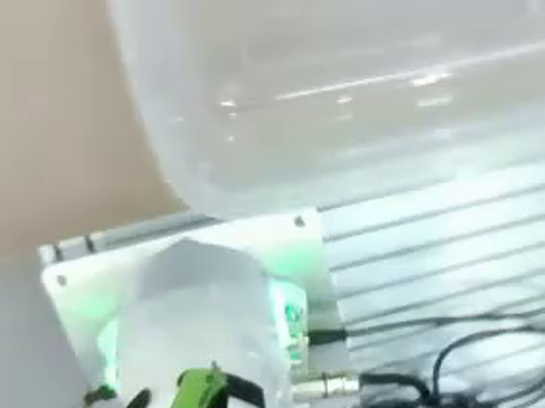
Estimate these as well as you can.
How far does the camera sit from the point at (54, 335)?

56.4 in

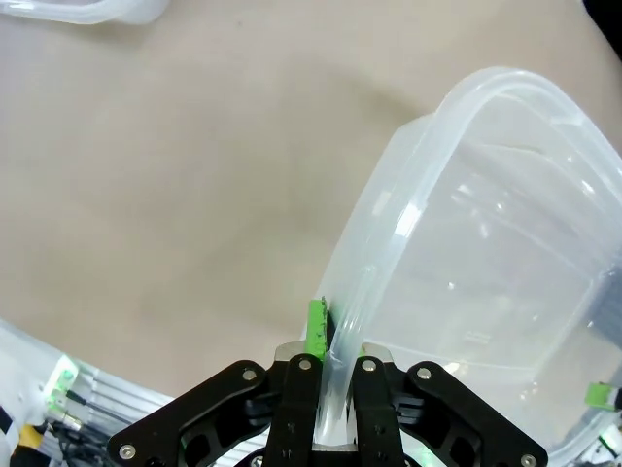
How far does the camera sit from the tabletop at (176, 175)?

10.1 in

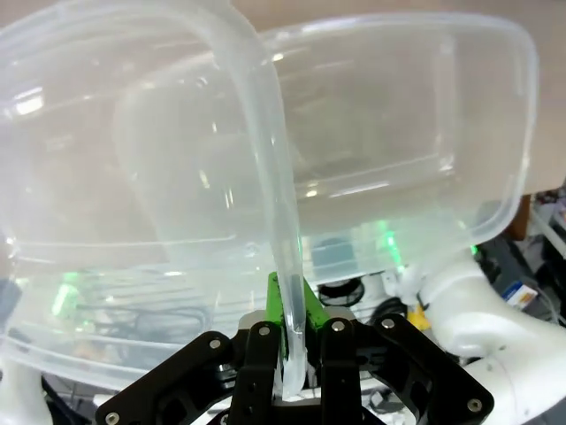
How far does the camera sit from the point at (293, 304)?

5.1 in

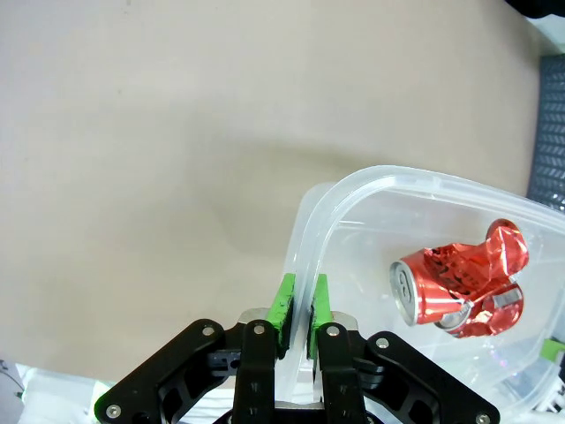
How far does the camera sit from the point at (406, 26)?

11.9 in

